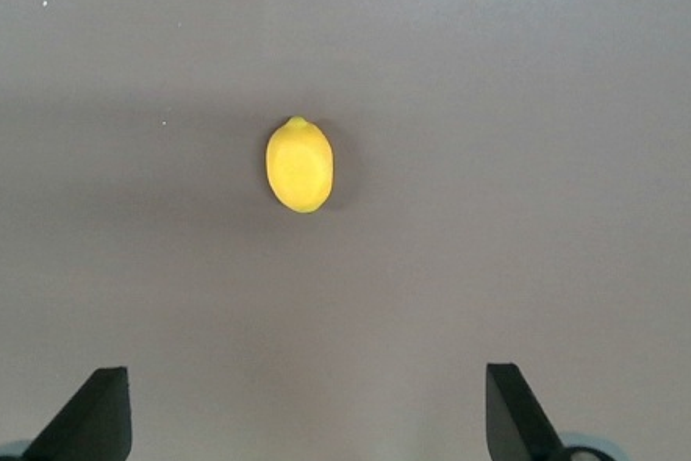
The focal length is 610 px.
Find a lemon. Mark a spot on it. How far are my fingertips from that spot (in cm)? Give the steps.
Where the fingertips would meet: at (308, 375), depth: about 16.4 cm
Lemon: at (300, 157), depth: about 55.8 cm
Forward = object depth - fingertip depth = 55.8 - 16.4 = 39.4 cm
Right of the fingertips: about -3.2 cm
Down from the fingertips: about -5.8 cm
Straight-line distance = sqrt(forward^2 + right^2 + down^2) = sqrt(39.4^2 + (-3.2)^2 + (-5.8)^2) = 40.0 cm
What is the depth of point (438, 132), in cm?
59.1
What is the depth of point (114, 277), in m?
0.634
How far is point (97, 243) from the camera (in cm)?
62.6
